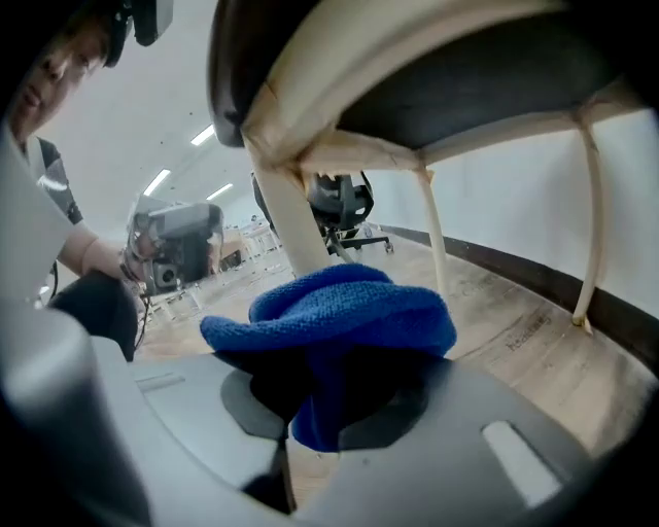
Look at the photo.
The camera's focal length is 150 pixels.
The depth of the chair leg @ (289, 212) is 114 millimeters.
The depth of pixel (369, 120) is 137 millimeters.
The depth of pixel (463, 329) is 269 millimeters.
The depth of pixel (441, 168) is 464 millimeters.
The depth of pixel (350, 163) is 135 millimeters.
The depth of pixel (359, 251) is 1233 millimeters.
